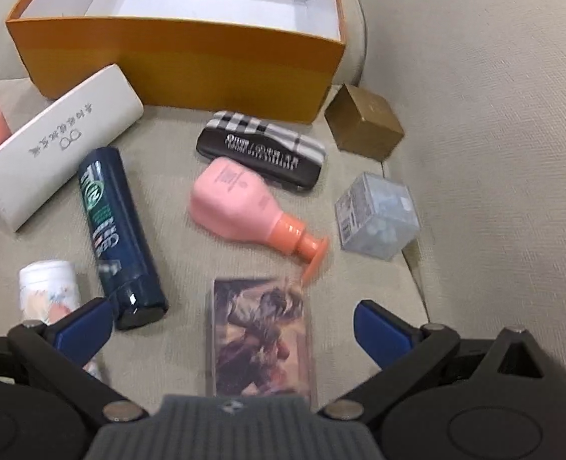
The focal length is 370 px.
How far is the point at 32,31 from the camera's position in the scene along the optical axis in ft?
0.770

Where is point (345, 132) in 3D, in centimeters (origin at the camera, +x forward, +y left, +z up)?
(35.2, -6.2, 9.3)

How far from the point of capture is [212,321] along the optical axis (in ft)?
0.718

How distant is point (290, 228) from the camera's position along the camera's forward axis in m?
0.257

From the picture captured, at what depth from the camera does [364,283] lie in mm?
283

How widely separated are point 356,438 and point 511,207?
24.3 cm

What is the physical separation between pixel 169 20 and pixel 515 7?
298 millimetres

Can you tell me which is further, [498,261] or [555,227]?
[498,261]

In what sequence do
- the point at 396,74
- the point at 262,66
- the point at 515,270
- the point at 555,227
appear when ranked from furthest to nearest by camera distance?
1. the point at 396,74
2. the point at 262,66
3. the point at 515,270
4. the point at 555,227

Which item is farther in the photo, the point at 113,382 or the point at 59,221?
the point at 59,221

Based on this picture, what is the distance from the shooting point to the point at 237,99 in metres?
0.334

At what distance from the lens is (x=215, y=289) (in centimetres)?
22.8

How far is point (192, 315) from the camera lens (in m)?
0.240

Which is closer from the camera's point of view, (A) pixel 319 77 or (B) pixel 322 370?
(B) pixel 322 370

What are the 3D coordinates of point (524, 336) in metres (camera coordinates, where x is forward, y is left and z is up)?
(0.079, -0.063, -0.027)

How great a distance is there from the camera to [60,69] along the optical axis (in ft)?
0.930

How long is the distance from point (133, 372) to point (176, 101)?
250 millimetres

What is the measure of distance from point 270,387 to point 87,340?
13.1 centimetres

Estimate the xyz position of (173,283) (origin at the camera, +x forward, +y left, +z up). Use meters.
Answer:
(0.249, 0.075, -0.038)

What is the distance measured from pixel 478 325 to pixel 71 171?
1.095 feet

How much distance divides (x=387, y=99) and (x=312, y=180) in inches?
6.74

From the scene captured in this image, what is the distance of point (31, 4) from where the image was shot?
0.814 ft

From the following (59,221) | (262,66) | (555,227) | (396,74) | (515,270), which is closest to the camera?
(555,227)
